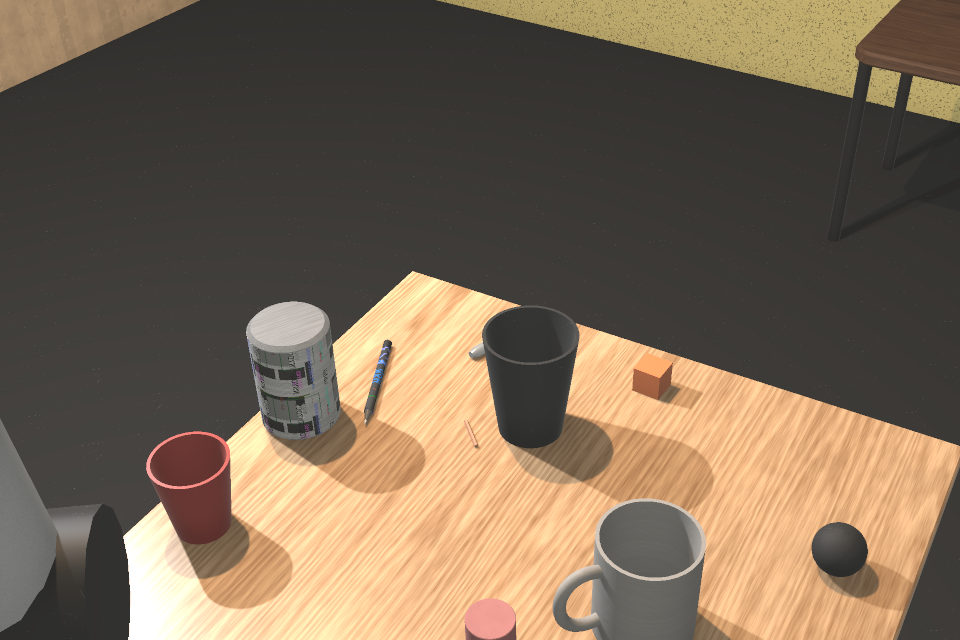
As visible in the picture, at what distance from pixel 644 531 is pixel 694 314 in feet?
5.209

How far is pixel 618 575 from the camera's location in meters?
0.821

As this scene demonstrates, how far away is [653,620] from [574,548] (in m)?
0.136

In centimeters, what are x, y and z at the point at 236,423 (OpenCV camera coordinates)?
(-46.0, 19.5, 219.7)

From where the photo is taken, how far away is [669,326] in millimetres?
2405

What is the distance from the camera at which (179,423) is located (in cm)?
220.1

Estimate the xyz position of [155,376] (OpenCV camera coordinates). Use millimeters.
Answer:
(-645, 112, 2315)

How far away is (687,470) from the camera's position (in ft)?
3.380

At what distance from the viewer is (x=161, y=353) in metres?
2.374

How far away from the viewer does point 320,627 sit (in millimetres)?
902

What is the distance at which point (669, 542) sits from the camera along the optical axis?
2.917ft

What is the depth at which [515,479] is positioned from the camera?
1.026m

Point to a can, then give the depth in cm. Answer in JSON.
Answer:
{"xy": [294, 370], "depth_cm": 102.1}

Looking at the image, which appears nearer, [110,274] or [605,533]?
[605,533]

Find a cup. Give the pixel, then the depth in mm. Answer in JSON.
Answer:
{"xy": [198, 502], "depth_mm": 937}

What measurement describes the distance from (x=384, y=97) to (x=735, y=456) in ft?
7.942

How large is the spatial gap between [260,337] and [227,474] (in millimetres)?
132

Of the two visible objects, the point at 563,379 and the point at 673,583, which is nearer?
the point at 673,583

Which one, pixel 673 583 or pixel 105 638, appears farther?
pixel 673 583
